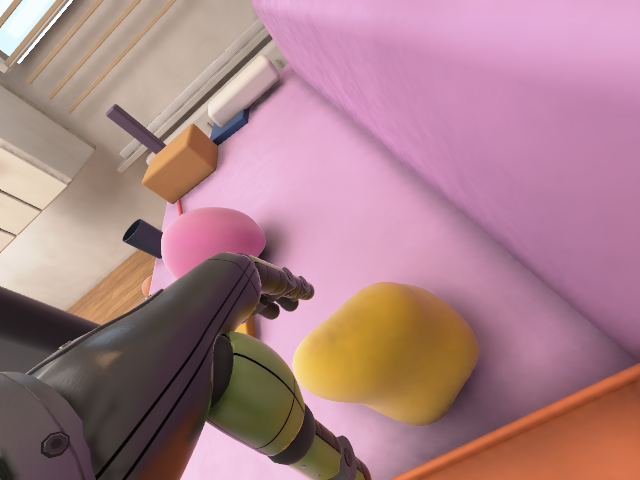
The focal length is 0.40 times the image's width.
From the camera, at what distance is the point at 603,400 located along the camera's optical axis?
0.201m

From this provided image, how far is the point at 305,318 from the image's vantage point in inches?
15.56

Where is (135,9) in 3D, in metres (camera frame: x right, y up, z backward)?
(-1.368, 1.710, -2.041)

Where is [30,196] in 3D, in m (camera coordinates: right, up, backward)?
(-2.005, 0.301, -1.906)

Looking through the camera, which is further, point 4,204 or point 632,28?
point 4,204

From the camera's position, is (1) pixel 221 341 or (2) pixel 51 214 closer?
(1) pixel 221 341

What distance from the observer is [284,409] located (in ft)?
0.315

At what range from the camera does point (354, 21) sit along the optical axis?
0.270m

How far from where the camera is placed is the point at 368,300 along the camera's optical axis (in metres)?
0.226

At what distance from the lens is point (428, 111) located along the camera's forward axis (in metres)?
0.244

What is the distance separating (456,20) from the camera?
15.7 cm

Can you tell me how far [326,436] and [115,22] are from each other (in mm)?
2857

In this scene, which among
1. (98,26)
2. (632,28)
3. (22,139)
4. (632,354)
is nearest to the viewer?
(632,28)

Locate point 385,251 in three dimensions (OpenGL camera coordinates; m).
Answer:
(0.091, -0.016, -0.381)

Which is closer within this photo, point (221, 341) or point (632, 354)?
point (221, 341)

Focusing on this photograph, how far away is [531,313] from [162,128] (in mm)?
2813

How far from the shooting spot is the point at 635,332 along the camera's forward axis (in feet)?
0.600

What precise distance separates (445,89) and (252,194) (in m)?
0.554

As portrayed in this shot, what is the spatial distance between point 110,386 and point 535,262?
0.307 metres

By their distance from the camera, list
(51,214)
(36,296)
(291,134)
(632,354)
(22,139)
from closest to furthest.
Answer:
(632,354)
(291,134)
(22,139)
(51,214)
(36,296)

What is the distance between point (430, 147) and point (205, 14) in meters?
2.715

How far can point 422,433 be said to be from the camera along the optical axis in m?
0.253

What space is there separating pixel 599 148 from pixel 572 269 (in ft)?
0.397
